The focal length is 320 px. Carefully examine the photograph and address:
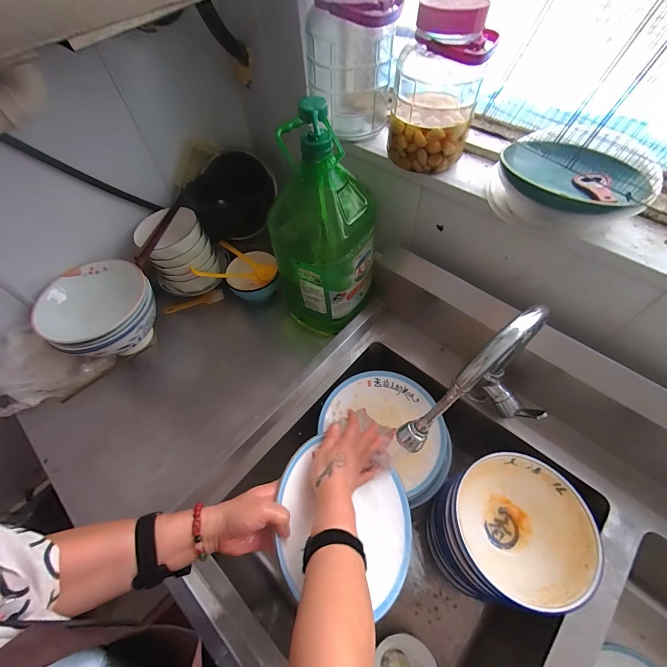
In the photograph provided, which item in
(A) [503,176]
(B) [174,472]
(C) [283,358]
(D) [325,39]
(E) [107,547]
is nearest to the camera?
(E) [107,547]

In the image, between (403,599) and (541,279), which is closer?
(541,279)

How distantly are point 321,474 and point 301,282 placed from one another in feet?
1.21

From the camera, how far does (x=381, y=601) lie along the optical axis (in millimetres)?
451

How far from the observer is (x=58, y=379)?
69.9cm

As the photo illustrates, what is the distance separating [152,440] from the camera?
26.90 inches

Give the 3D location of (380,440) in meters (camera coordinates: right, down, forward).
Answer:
(0.081, 0.184, 0.558)

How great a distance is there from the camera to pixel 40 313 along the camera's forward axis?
0.66 meters

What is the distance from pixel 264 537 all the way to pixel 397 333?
0.48 m

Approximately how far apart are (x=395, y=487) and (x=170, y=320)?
682 millimetres

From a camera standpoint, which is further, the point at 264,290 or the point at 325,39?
the point at 264,290

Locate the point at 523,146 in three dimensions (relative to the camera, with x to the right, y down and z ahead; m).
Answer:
(0.283, -0.279, 0.482)

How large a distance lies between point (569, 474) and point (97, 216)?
3.524ft

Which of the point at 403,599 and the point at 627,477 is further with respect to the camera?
the point at 403,599

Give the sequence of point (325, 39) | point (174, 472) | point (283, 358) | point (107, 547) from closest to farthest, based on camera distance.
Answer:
point (107, 547)
point (325, 39)
point (174, 472)
point (283, 358)

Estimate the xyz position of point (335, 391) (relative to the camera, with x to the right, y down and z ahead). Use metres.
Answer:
(0.004, 0.122, 0.681)

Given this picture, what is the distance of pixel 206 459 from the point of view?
0.63 metres

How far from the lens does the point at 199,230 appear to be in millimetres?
751

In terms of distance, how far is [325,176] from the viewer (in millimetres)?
524

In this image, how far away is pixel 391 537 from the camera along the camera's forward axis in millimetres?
508

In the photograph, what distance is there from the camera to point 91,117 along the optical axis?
61.4 cm

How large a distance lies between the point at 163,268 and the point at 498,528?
85.6 centimetres

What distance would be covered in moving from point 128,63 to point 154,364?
67.1 cm
